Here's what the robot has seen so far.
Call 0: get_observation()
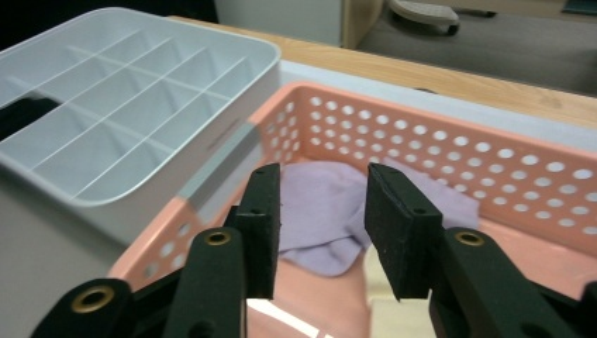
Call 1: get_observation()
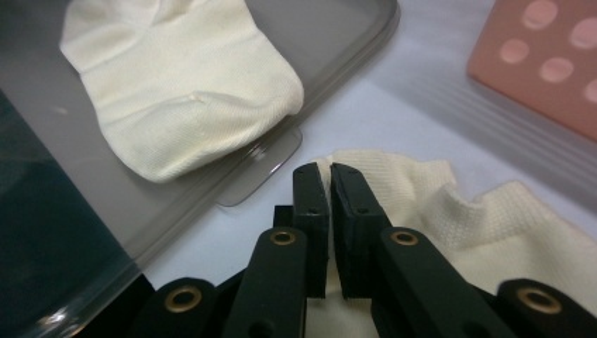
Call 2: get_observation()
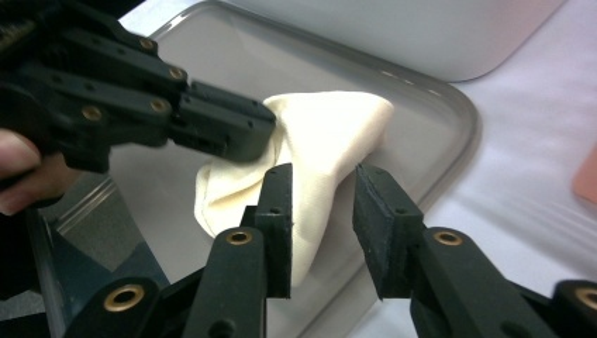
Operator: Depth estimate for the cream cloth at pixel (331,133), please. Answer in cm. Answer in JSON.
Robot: {"answer_cm": 11.5}
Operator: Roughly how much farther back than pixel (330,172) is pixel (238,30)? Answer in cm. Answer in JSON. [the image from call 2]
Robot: {"answer_cm": 17.3}
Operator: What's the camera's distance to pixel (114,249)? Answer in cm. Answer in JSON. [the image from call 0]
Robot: {"answer_cm": 26.0}
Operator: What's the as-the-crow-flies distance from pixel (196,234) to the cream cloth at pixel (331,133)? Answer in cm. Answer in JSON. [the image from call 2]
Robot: {"answer_cm": 9.9}
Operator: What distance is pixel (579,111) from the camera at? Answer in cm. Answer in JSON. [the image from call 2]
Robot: {"answer_cm": 14.1}
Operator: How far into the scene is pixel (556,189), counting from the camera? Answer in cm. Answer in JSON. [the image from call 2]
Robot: {"answer_cm": 12.6}
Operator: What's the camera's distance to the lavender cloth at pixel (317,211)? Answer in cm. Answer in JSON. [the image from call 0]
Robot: {"answer_cm": 25.7}
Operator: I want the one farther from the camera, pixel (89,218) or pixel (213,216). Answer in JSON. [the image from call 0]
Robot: {"answer": "pixel (89,218)"}
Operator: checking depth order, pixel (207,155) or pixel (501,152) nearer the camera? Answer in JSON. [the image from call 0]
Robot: {"answer": "pixel (501,152)"}
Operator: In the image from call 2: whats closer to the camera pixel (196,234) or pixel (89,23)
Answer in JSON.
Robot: {"answer": "pixel (89,23)"}
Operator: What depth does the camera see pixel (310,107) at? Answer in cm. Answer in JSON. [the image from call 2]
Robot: {"answer_cm": 13.3}
